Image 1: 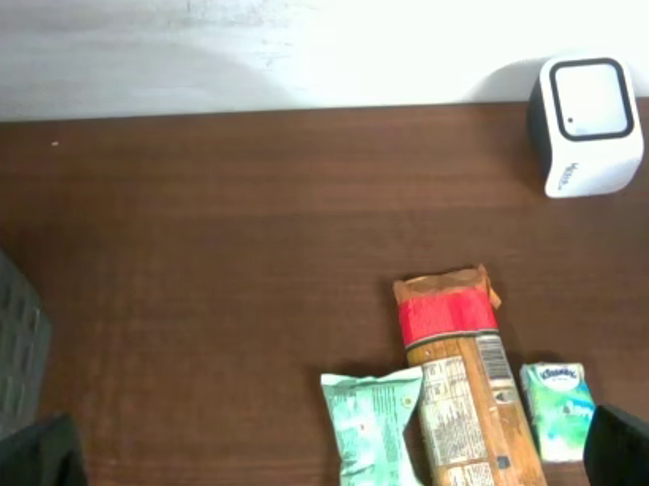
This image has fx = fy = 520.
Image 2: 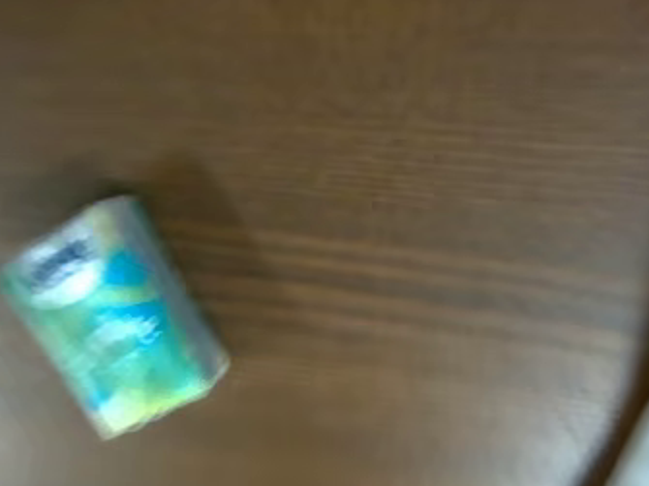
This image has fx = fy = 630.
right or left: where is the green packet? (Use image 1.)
Right

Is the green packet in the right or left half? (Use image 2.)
Left

